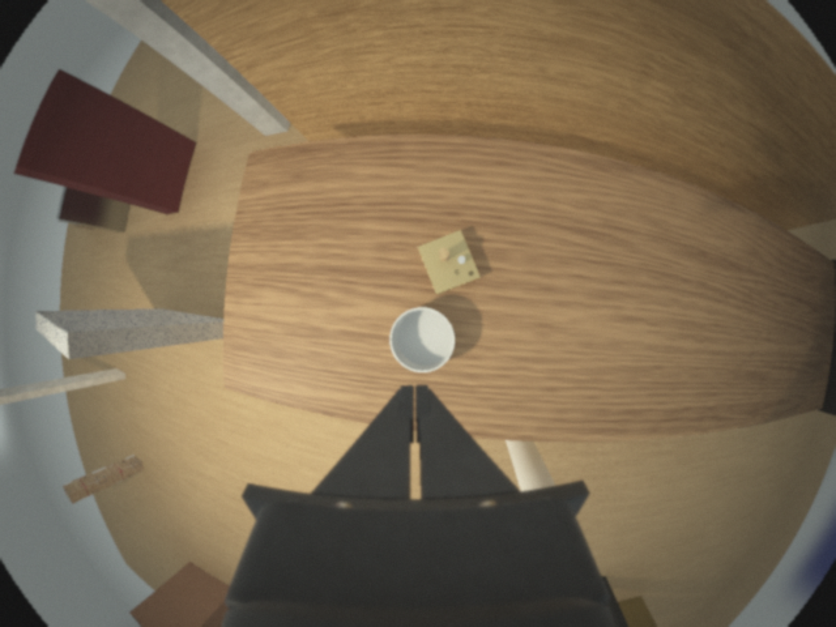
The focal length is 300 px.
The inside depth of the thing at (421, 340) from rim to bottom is 3.5cm.
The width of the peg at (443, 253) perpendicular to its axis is 1.5cm.
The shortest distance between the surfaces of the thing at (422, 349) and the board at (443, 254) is 2.3cm.
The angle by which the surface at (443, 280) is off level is 0°.
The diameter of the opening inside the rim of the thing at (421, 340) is 8.9cm.
